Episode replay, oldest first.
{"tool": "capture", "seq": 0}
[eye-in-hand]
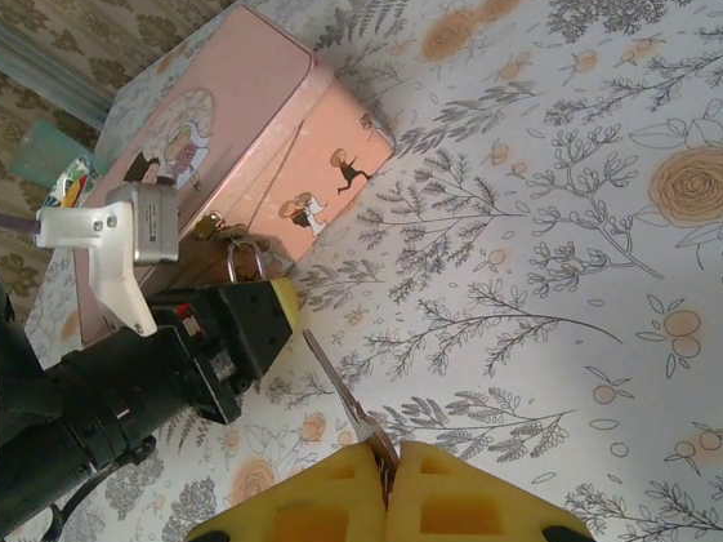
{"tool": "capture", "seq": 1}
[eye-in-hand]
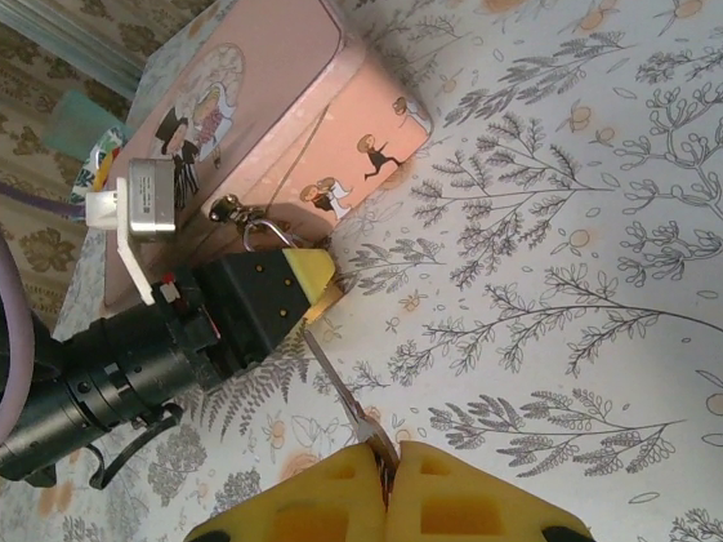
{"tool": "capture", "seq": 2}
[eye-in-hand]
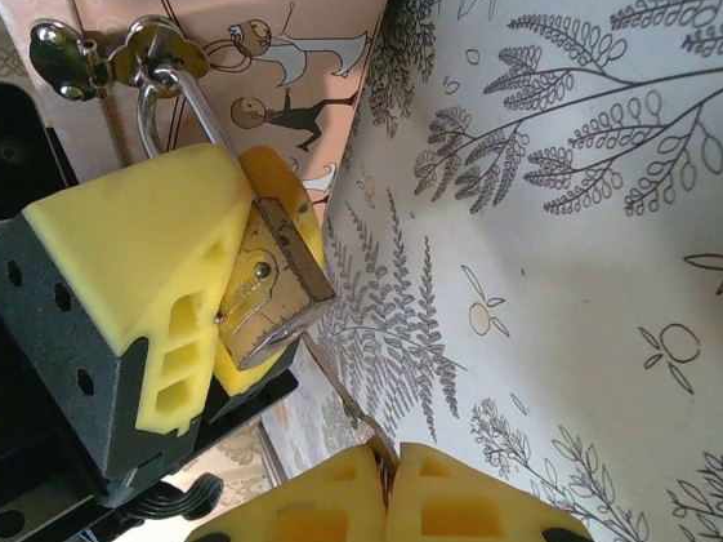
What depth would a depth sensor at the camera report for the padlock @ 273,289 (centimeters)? 10.0 cm, roughly.
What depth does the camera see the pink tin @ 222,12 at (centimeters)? That's 12.0 cm.
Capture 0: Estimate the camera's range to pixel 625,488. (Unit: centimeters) That's 18.9 cm.
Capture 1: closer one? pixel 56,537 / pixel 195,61 Pixel 195,61, it seems.
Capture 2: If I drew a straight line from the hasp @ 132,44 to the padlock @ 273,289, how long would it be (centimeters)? Around 6.7 cm, point to point.
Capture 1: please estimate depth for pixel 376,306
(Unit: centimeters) About 30.0 cm from the camera.
